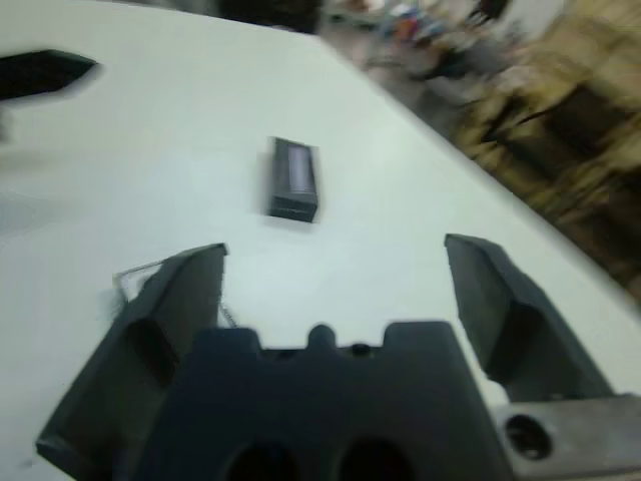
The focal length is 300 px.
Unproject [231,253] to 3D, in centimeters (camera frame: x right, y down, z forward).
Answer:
(-8.5, -0.3, 25.7)

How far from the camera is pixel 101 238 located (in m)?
0.220

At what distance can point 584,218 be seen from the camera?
2263mm

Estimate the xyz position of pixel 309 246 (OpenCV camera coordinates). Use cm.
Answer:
(-2.1, -1.1, 30.0)

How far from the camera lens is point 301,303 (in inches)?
9.86

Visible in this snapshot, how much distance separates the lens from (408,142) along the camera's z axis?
0.608 meters

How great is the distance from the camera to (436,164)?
0.586 meters

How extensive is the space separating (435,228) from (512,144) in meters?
2.355

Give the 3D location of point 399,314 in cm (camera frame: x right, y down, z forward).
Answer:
(6.6, 5.5, 28.5)

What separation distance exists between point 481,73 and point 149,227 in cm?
342.2

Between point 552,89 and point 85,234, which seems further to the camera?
point 552,89

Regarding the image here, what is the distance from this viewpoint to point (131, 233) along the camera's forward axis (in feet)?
0.763

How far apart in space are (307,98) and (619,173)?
2.696 meters

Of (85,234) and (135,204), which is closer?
(85,234)

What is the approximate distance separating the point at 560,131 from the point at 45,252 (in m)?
3.089

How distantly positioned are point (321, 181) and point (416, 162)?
249mm

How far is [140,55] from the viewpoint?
43.4 cm

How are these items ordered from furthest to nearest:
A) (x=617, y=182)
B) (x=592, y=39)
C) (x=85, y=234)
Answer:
(x=592, y=39)
(x=617, y=182)
(x=85, y=234)

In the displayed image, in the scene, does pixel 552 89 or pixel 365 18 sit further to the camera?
pixel 365 18

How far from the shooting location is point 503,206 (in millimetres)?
566

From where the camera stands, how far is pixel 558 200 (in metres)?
2.397

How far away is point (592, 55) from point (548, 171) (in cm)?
147.6

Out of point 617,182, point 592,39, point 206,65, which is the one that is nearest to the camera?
point 206,65
